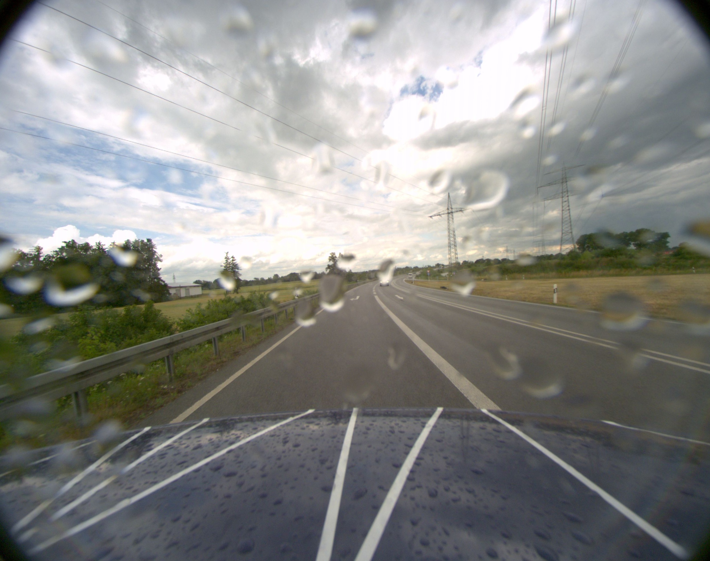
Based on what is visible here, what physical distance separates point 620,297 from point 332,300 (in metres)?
19.3

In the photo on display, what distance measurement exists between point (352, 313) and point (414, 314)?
3125 millimetres

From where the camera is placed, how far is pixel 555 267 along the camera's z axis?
62600mm

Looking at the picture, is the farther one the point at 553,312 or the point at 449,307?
the point at 449,307

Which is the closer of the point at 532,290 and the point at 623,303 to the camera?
the point at 623,303

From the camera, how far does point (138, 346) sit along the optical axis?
261 inches

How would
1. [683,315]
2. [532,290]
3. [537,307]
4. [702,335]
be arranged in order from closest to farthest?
[702,335]
[683,315]
[537,307]
[532,290]

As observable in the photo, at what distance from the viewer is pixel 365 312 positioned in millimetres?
12612

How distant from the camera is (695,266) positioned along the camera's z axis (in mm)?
47320

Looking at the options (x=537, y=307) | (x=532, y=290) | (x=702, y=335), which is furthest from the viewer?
(x=532, y=290)

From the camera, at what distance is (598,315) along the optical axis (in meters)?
9.52

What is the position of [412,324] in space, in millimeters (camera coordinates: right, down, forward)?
(1976, 1459, 8821)

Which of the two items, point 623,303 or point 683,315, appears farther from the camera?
point 623,303

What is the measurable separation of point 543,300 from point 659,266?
5971 cm

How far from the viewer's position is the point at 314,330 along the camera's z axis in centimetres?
857

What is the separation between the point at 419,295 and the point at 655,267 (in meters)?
61.1

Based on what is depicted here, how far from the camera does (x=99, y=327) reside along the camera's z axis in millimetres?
6531

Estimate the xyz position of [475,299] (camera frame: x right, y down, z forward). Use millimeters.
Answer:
(8537, 1139, 17924)

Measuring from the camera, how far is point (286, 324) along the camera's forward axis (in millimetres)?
10128

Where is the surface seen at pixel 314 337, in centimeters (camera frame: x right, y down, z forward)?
(-129, 162, 756)

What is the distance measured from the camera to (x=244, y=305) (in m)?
11.9

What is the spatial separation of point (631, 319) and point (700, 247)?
117 meters

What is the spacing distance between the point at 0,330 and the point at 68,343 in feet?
212
